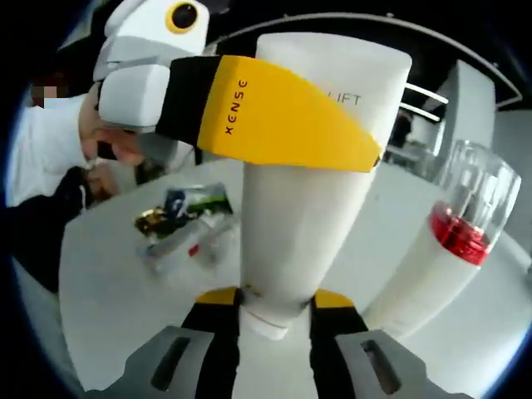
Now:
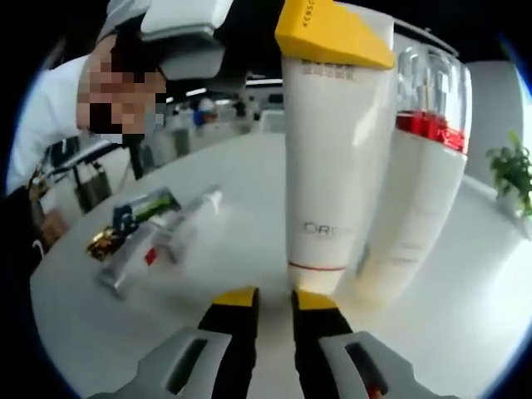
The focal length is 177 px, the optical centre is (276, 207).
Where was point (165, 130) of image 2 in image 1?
hidden
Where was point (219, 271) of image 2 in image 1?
hidden
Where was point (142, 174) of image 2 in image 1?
[202, 160]
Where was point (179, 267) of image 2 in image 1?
[217, 266]
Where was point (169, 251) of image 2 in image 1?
[210, 251]
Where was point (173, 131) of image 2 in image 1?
hidden
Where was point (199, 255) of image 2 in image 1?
[235, 261]
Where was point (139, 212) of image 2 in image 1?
[192, 202]
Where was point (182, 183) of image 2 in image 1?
[238, 183]
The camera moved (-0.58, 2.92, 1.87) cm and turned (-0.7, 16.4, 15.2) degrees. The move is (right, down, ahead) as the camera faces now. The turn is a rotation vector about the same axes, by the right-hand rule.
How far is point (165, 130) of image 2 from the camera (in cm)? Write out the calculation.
Same point in image 1: hidden, so can't triangulate
Depth by eye ≈ 242.9 cm
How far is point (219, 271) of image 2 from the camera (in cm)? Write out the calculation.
Same point in image 1: hidden, so can't triangulate
Depth by eye ≈ 13.8 cm
